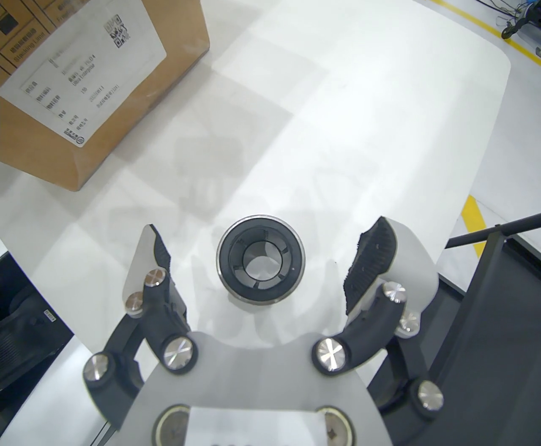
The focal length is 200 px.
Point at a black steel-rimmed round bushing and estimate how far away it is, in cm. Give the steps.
Pixel: (271, 231)
Edge pixels: (260, 215), (260, 304)
Span in pixels = 304 - 215 = 89 px
Actual span ≈ 5.0 cm
Distance = focal length · actual span / span in pixels = 200 · 5.0 / 89 = 11.2 cm
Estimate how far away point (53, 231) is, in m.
0.198
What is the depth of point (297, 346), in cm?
6.0
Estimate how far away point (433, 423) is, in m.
0.052
